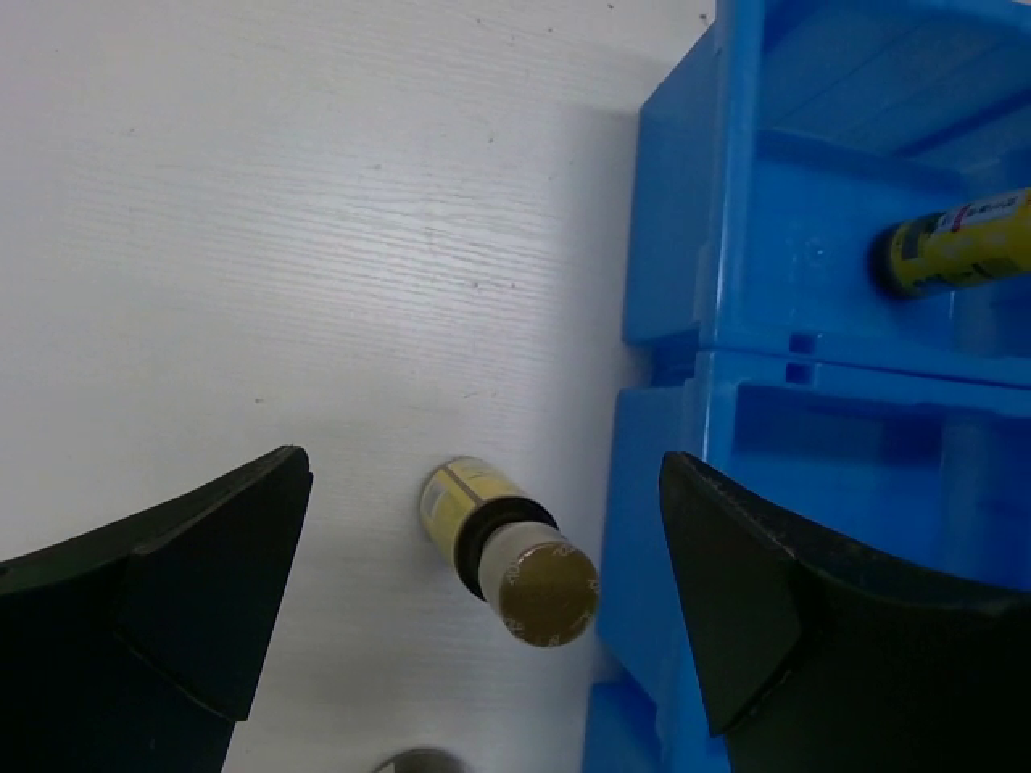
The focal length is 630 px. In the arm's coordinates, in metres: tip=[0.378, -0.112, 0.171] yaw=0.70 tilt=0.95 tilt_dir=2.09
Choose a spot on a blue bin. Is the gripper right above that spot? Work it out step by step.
Blue bin: at (817, 124)
Going straight down, the gripper lands at: (413, 441)
Error right in the image: about 0.209 m
Error up in the image: about 0.167 m
Image right, in the arm's axes = (cos(yaw), sin(yaw)) = (cos(0.70), sin(0.70)) = (0.765, 0.644)
Image up, in the arm's axes = (-sin(yaw), cos(yaw)) = (-0.644, 0.765)
Move = error right * image right + error up * image up = 0.209 * (0.765, 0.644) + 0.167 * (-0.644, 0.765) = (0.052, 0.262) m
Target = tip + move = (0.378, -0.112) + (0.052, 0.262) = (0.430, 0.150) m
Distance to move = sqrt(0.052^2 + 0.262^2) = 0.267 m
Lined up (within 0.02 m)? 0.267 >= 0.02, so no
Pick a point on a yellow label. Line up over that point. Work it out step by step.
Yellow label: at (467, 482)
Going straight down, the gripper lands at: (413, 441)
Error right in the image: about 0.017 m
Error up in the image: about -0.014 m
Image right, in the arm's axes = (cos(yaw), sin(yaw)) = (cos(0.70), sin(0.70)) = (0.765, 0.644)
Image up, in the arm's axes = (-sin(yaw), cos(yaw)) = (-0.644, 0.765)
Move = error right * image right + error up * image up = 0.017 * (0.765, 0.644) + (-0.014) * (-0.644, 0.765) = (0.022, 0.000) m
Target = tip + move = (0.378, -0.112) + (0.022, 0.000) = (0.400, -0.112) m
Distance to move = sqrt(0.022^2 + 0.000^2) = 0.022 m
Lined up to begin with (within 0.02 m)? 0.022 >= 0.02, so no
